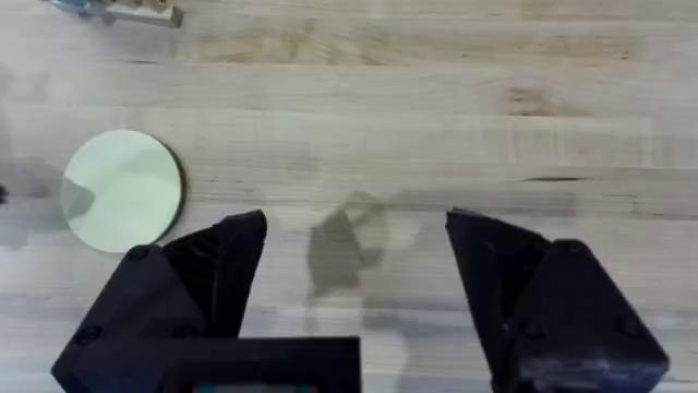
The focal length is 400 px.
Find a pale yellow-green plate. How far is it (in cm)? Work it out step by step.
Location: (122, 178)
Opposite edges: (61, 191), (182, 191)
Size in pixels = 182 - 61 = 121 px
Actual size ≈ 12.0 cm
Depth = focal length · actual size / size in pixels = 400 · 12.0 / 121 = 39.7 cm
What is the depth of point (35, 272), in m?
0.38
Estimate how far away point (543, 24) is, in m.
0.37
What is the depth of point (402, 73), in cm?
37.6
